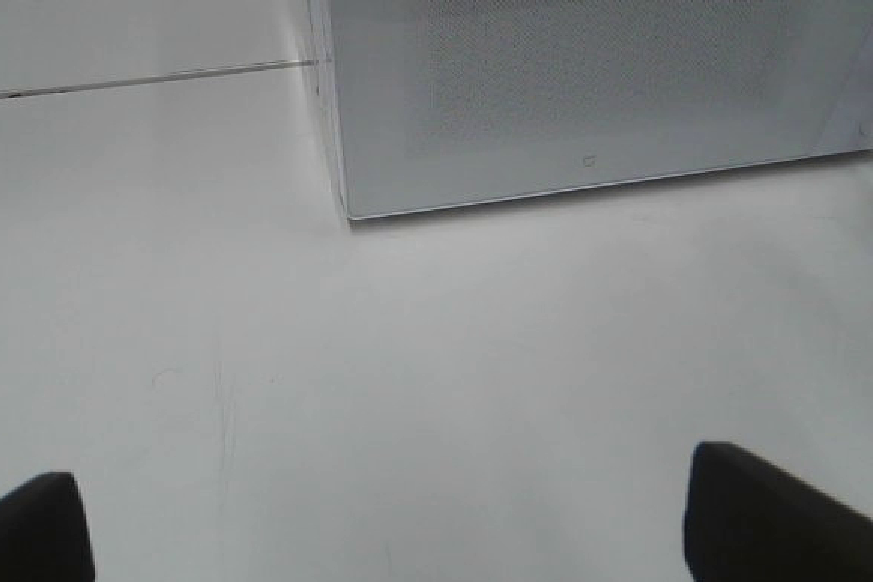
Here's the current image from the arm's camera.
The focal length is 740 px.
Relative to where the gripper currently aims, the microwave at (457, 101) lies 48 mm to the right and 40 mm up.
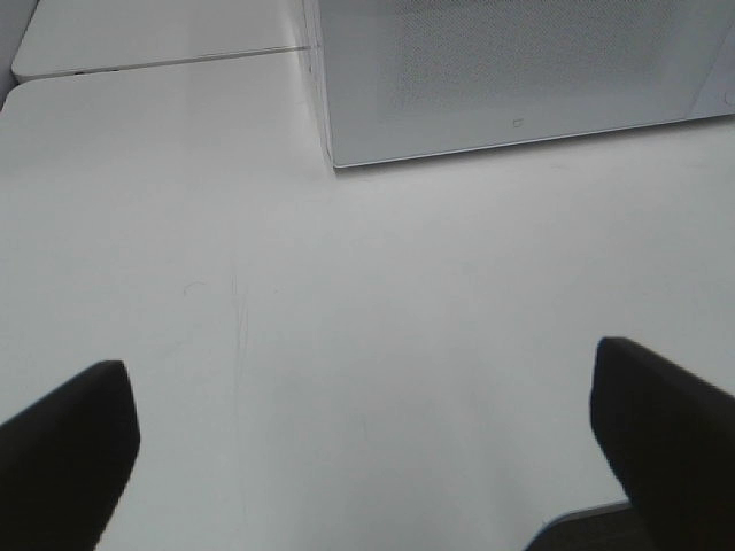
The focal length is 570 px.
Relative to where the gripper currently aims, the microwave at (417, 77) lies 50 mm to the right and 39 mm up.
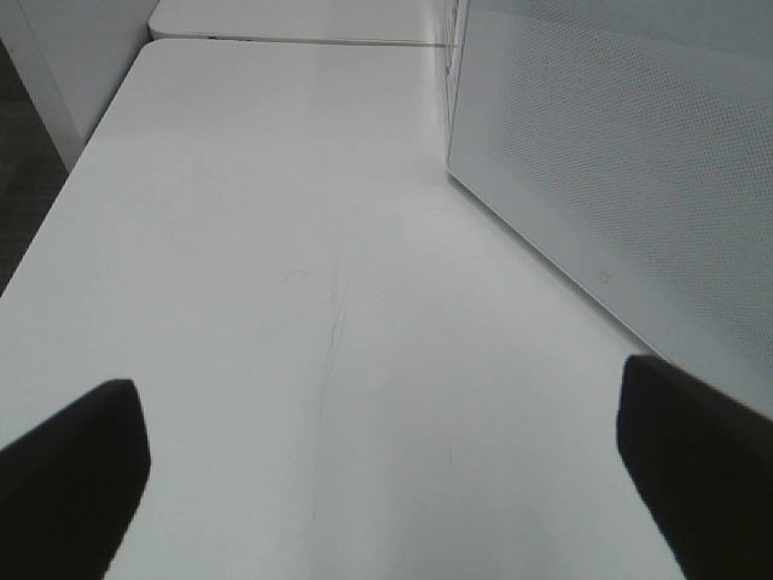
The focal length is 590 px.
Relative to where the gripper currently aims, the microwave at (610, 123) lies 142 mm to the right and 23 mm up.
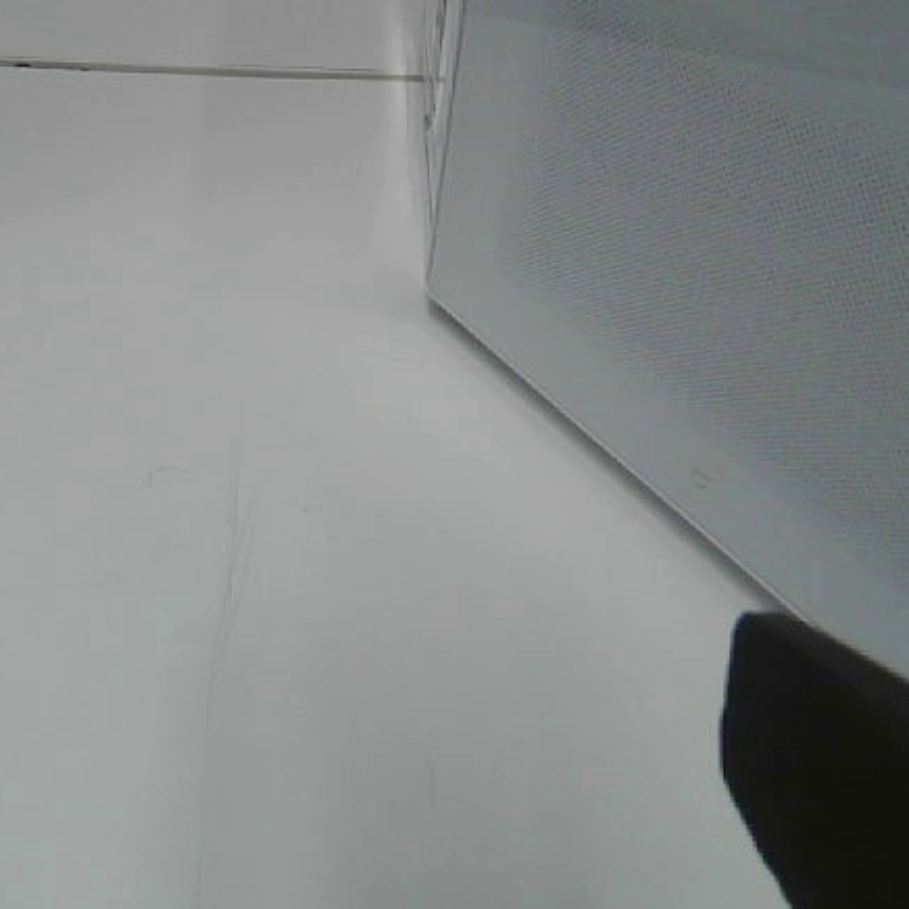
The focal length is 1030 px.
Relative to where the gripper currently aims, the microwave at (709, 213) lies 142 mm to the right and 23 mm up.
